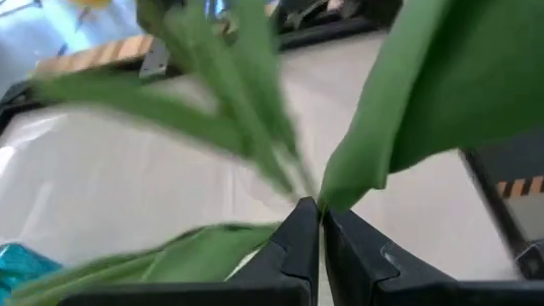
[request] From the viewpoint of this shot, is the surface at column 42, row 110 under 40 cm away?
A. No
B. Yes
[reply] A. No
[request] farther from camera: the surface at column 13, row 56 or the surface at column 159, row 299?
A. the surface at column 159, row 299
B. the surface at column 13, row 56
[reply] B. the surface at column 13, row 56
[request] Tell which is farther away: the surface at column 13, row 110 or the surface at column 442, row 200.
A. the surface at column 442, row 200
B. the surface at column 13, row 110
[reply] B. the surface at column 13, row 110
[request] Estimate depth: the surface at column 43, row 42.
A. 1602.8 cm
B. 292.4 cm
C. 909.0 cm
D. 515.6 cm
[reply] B. 292.4 cm
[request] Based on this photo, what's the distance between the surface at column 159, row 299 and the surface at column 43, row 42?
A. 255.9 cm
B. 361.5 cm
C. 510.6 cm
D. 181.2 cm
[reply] B. 361.5 cm
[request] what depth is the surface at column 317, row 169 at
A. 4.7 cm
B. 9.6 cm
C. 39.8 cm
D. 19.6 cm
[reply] C. 39.8 cm
